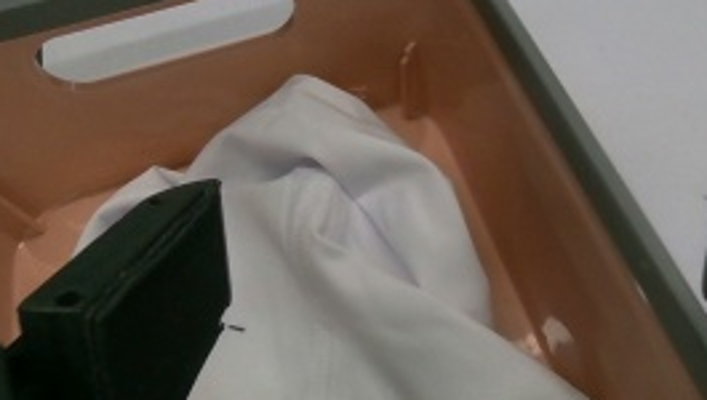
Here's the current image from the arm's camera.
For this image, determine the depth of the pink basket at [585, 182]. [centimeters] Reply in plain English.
Seen from the camera, the pink basket at [585, 182] lies at a depth of 13.5 cm.
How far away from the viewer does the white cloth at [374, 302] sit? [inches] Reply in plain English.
Measured from the camera, the white cloth at [374, 302] is 6.1 in away.
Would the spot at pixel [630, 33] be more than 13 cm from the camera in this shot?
Yes.
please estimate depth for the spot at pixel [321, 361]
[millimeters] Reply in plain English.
The spot at pixel [321, 361] is at a depth of 164 mm.
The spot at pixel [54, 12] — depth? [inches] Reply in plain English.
The range from the camera to the spot at pixel [54, 12] is 7.1 in.
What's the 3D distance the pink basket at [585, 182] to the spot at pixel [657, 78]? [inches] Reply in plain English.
Taking depth into account, the pink basket at [585, 182] and the spot at pixel [657, 78] are 5.7 in apart.
